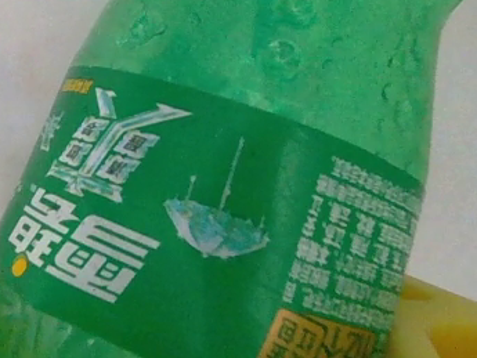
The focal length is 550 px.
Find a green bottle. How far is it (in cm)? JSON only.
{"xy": [199, 252], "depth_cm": 6.2}
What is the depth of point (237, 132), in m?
0.07
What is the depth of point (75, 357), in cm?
6.3
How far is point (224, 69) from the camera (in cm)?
6.7
